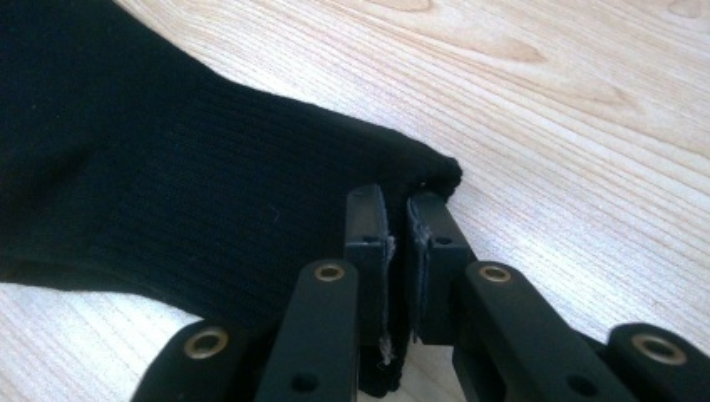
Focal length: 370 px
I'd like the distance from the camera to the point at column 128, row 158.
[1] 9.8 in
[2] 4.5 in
2
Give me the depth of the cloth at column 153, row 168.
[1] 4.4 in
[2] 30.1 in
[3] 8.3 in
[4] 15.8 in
1
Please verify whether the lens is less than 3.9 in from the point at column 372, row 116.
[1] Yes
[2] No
2
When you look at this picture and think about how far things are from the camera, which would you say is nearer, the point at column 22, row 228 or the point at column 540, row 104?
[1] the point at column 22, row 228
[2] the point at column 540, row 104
1
